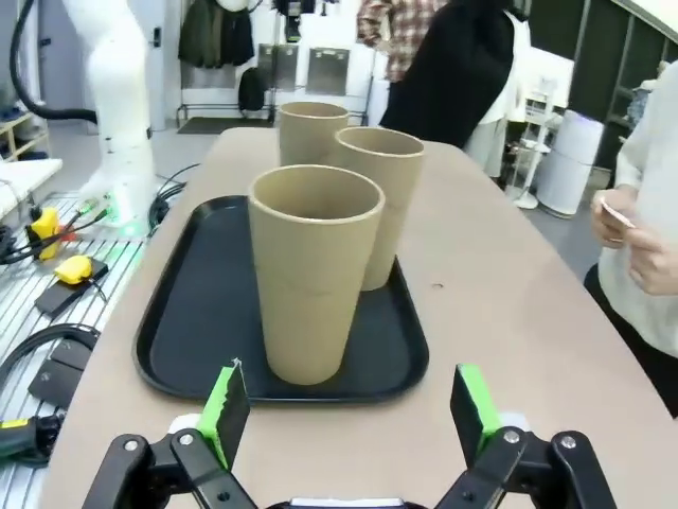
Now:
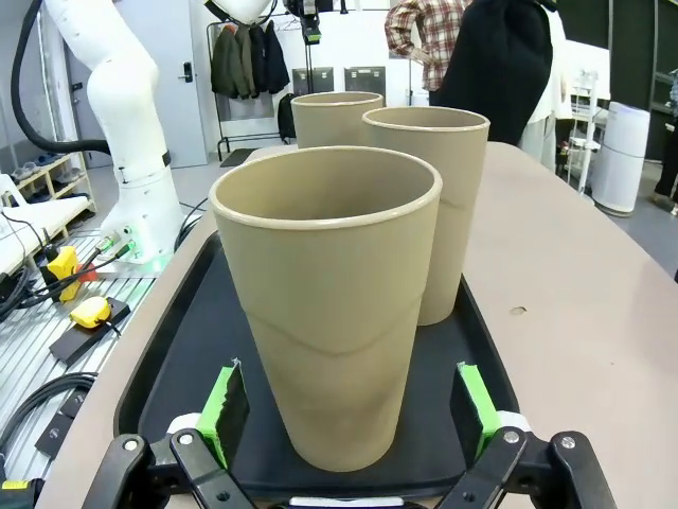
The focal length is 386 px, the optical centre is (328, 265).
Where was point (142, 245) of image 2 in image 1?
[119, 210]
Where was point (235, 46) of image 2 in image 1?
[207, 16]
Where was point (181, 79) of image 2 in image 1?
[151, 43]
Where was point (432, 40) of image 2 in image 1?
[400, 35]
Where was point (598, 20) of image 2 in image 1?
[568, 30]
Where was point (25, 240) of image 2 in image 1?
[4, 198]
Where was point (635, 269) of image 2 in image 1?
[539, 266]
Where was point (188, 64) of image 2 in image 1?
[158, 29]
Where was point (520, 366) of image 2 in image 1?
[435, 325]
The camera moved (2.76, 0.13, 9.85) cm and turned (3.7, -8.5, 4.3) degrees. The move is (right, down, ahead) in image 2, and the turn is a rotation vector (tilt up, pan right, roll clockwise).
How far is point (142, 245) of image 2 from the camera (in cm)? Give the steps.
Match in image 1: (119, 210)
Lens distortion: too large to triangulate
Estimated depth ≈ 65.6 cm
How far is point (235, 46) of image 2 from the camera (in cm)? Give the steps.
Match in image 1: (207, 16)
Lens distortion: too large to triangulate
Estimated depth ≈ 335.2 cm
